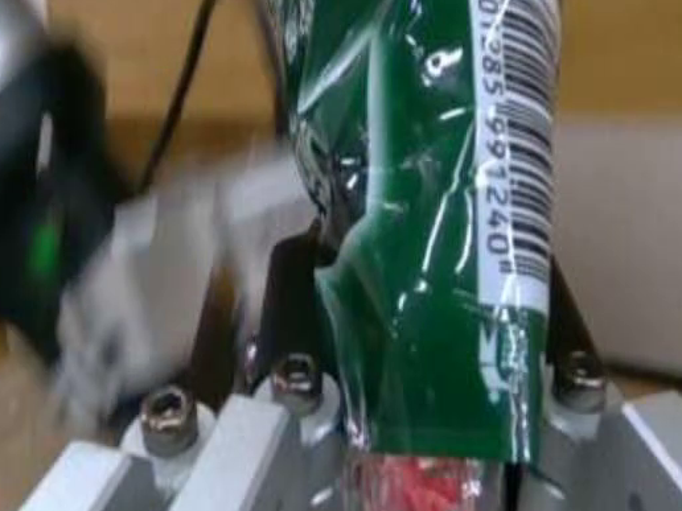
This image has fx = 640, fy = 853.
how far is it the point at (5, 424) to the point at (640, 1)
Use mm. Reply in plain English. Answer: The 3D distance between the point at (5, 424) and the point at (640, 1) comes to 963 mm.
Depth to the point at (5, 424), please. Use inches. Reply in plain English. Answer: From the viewpoint of this photo, the point at (5, 424) is 37.9 in away.
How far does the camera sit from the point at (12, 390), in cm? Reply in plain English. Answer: The point at (12, 390) is at a depth of 103.8 cm.
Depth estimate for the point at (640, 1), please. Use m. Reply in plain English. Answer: The point at (640, 1) appears at a camera distance of 0.312 m.
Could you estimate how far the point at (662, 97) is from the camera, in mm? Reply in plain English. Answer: The range from the camera to the point at (662, 97) is 316 mm.
